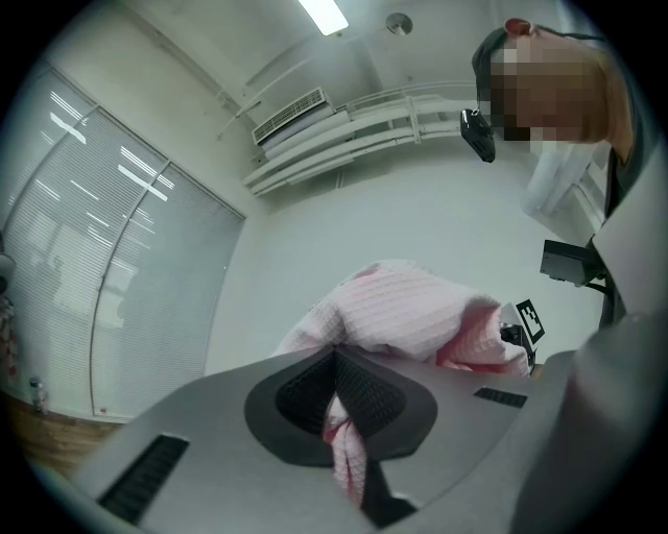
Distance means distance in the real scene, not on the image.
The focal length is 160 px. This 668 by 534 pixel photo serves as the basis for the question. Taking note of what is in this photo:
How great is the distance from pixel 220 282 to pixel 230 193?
1037 mm

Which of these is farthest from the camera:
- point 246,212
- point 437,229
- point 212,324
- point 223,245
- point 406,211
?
point 246,212

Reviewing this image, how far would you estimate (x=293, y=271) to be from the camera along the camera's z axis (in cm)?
144.2

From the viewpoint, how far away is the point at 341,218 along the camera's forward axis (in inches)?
56.19

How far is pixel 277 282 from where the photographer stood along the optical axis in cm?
148.9

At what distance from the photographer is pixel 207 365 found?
1167 mm

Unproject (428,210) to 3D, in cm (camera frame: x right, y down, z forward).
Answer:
(73.4, -44.5, 106.0)

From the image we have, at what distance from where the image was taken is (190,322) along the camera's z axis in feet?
3.684

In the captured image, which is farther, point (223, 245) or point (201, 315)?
point (223, 245)

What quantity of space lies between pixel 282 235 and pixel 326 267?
793mm

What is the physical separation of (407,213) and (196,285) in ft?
6.497

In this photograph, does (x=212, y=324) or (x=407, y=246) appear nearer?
(x=407, y=246)

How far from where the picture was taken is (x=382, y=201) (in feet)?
4.227

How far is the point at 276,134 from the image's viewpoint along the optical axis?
1.276 meters

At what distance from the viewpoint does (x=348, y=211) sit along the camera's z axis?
142.8 centimetres

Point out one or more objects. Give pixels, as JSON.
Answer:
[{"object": "cloth", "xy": [407, 314]}]

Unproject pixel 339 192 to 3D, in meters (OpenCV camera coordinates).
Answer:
(0.075, -0.814, 1.592)

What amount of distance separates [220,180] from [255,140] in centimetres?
60.1
